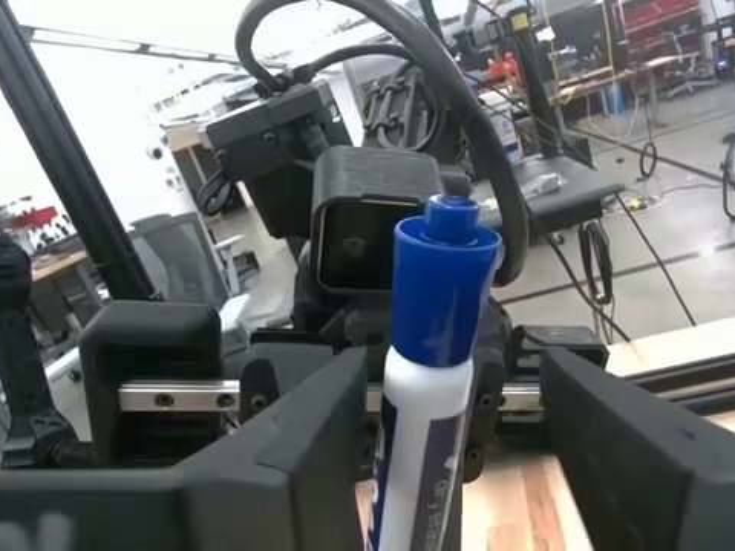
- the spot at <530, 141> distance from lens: 1349 millimetres
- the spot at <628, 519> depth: 69 millimetres
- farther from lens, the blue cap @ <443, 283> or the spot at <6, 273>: the spot at <6, 273>
